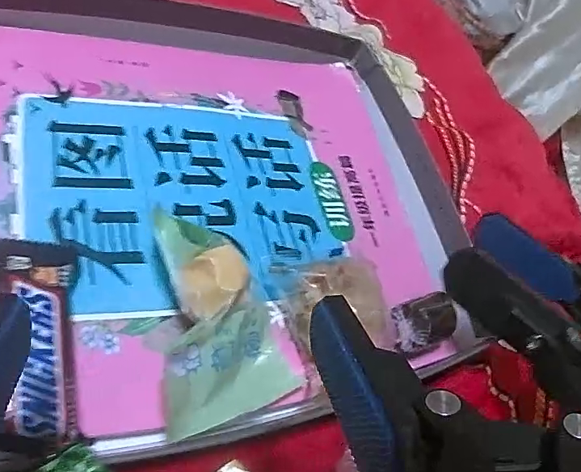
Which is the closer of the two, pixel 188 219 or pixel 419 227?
pixel 188 219

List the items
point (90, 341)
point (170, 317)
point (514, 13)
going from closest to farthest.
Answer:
point (90, 341) < point (170, 317) < point (514, 13)

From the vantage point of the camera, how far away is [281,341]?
22.5cm

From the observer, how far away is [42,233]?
187mm

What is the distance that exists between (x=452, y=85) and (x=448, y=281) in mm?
340

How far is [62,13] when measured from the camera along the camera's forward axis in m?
0.232

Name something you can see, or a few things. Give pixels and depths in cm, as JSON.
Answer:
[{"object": "pale green snack packet", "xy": [226, 362], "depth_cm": 19.2}]

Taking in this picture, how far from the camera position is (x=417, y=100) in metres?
0.392

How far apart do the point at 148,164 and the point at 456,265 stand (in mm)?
150

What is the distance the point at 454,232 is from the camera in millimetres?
298

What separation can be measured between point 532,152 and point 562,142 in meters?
1.235

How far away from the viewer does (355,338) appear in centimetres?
10.4

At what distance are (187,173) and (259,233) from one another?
1.84 inches

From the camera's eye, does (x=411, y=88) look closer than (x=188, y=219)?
No

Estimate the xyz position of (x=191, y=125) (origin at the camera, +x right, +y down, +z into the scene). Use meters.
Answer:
(-0.052, -0.059, 0.257)

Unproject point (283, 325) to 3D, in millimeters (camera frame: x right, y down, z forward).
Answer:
(-3, 41, 231)

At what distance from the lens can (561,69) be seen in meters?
1.289

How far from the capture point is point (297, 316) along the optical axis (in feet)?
0.770
